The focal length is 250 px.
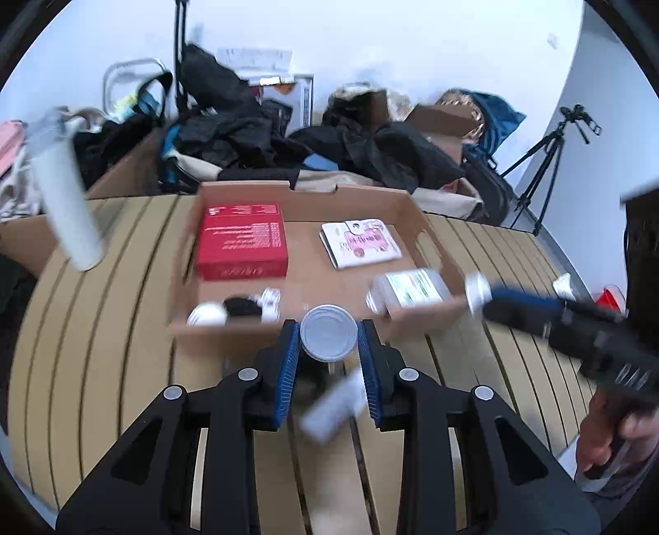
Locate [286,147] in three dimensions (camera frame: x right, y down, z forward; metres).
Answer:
(-0.089, -0.250, 0.510)

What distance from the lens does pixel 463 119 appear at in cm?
49.0

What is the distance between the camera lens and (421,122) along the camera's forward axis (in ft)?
1.733

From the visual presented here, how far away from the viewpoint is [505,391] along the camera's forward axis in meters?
0.253

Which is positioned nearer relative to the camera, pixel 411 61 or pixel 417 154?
pixel 417 154

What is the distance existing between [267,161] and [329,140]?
252mm

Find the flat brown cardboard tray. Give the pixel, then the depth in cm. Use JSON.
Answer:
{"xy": [412, 206], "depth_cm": 37.2}

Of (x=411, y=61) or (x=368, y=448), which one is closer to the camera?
(x=368, y=448)

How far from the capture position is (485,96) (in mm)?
686

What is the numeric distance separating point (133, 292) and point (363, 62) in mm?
912

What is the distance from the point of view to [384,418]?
0.066 m

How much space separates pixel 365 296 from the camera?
1.027 feet

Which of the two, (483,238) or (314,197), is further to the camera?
(483,238)

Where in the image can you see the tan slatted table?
(103, 329)

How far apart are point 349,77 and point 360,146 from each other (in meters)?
0.339

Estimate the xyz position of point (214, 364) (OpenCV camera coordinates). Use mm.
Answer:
(-112, 102, 222)

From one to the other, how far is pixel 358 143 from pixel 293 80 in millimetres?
303

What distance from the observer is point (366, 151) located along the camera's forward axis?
1.514 ft

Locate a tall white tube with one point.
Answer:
(66, 198)

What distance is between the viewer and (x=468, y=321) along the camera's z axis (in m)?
0.325

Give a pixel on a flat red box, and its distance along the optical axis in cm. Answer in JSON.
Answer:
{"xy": [242, 240], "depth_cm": 28.7}

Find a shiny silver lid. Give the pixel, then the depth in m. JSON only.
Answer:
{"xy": [328, 331], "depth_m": 0.124}
